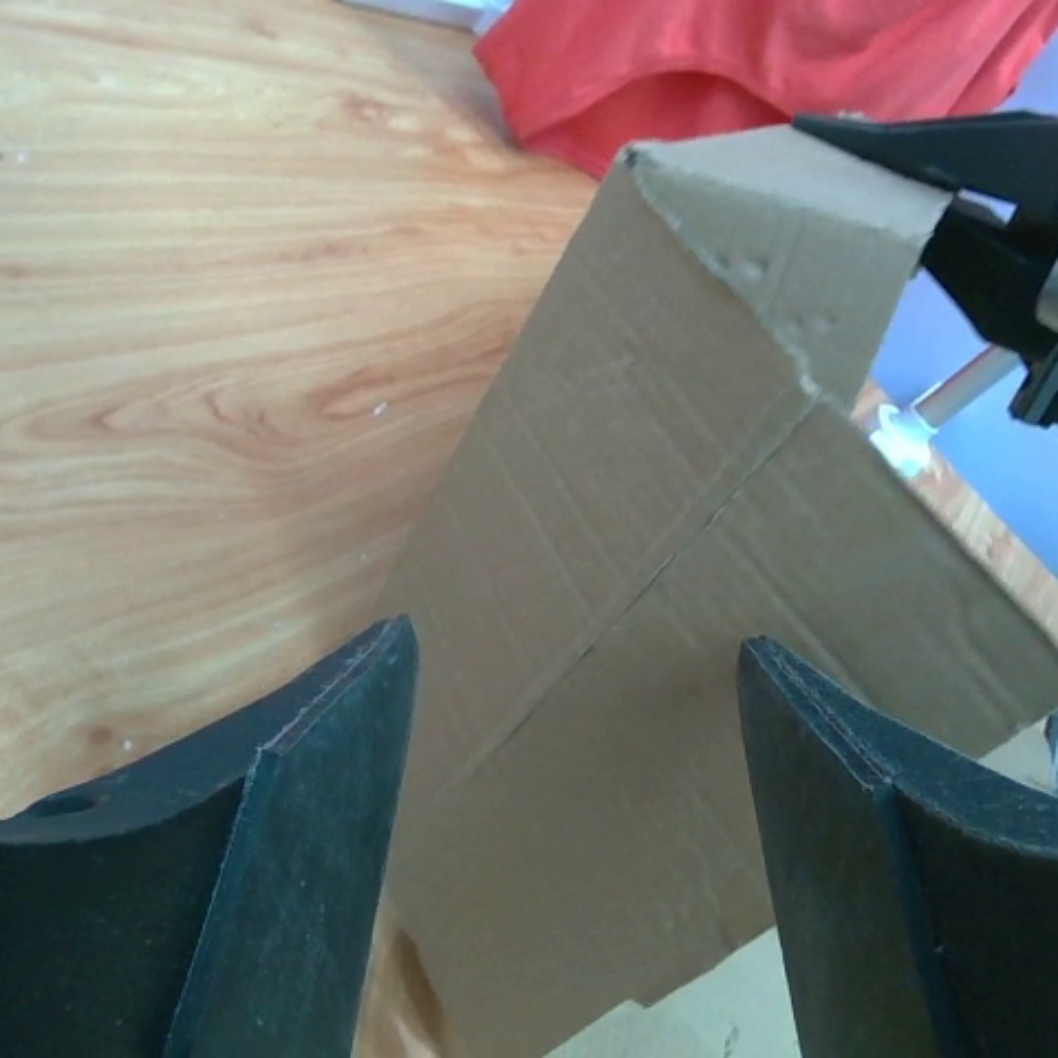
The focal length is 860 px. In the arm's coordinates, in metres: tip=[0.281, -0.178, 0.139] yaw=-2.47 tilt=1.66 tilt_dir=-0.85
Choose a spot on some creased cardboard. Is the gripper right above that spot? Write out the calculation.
Creased cardboard: at (664, 494)
Where the gripper would land: (308, 905)
Offset right in the image ≈ 0.008 m
Offset up in the image ≈ 0.027 m
Image right, in the arm's axes = (cos(yaw), sin(yaw)) = (cos(-2.47), sin(-2.47)) = (-0.783, -0.622)
Image up, in the arm's axes = (-sin(yaw), cos(yaw)) = (0.622, -0.783)
Move = offset right × image right + offset up × image up = 0.008 × (-0.783, -0.622) + 0.027 × (0.622, -0.783) = (0.011, -0.026) m
Target = tip + move = (0.281, -0.178) + (0.011, -0.026) = (0.292, -0.204) m
Distance to move = √(0.011² + (-0.026)²) = 0.028 m
Lined up (within 0.02 m)? 0.028 ≥ 0.02, so no
